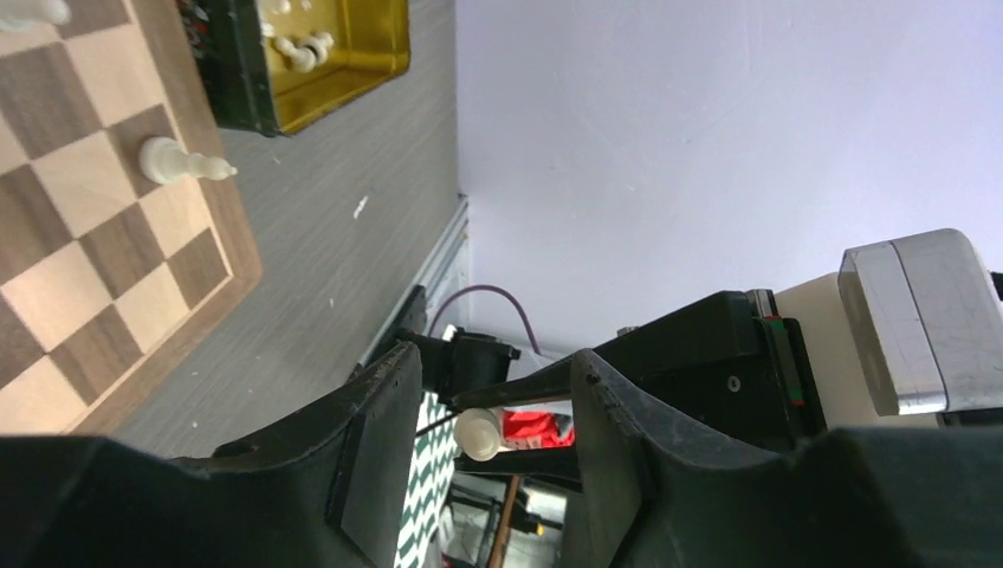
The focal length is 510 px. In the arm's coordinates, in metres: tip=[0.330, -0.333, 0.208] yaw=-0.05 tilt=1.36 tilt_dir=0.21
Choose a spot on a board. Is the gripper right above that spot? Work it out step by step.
Board: at (130, 265)
Going straight down, the gripper lands at: (44, 278)
Error right in the image ≈ 0.031 m
Error up in the image ≈ -0.014 m (as if seen from straight overhead; perspective puts the point's pixel above the landing spot)
Image right, in the arm's axes = (cos(yaw), sin(yaw)) = (cos(-0.05), sin(-0.05)) = (0.999, -0.050)
Image up, in the arm's axes = (-sin(yaw), cos(yaw)) = (0.050, 0.999)
Move = error right × image right + error up × image up = 0.031 × (0.999, -0.050) + (-0.014) × (0.050, 0.999) = (0.030, -0.016) m
New position = tip + move = (0.330, -0.333) + (0.030, -0.016) = (0.360, -0.349) m
Length of the move = √(0.030² + (-0.016)²) = 0.034 m
Lined up (within 0.02 m)? 0.034 ≥ 0.02, so no
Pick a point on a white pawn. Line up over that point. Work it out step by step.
White pawn: at (164, 162)
Going straight down, the gripper lands at: (44, 278)
Error right in the image ≈ 0.056 m
Error up in the image ≈ 0.022 m
Image right, in the arm's axes = (cos(yaw), sin(yaw)) = (cos(-0.05), sin(-0.05)) = (0.999, -0.050)
Image up, in the arm's axes = (-sin(yaw), cos(yaw)) = (0.050, 0.999)
Move = error right × image right + error up × image up = 0.056 × (0.999, -0.050) + 0.022 × (0.050, 0.999) = (0.057, 0.019) m
New position = tip + move = (0.330, -0.333) + (0.057, 0.019) = (0.387, -0.314) m
Length of the move = √(0.057² + 0.019²) = 0.060 m
Lined up before moving (within 0.02 m)? 0.060 ≥ 0.02, so no
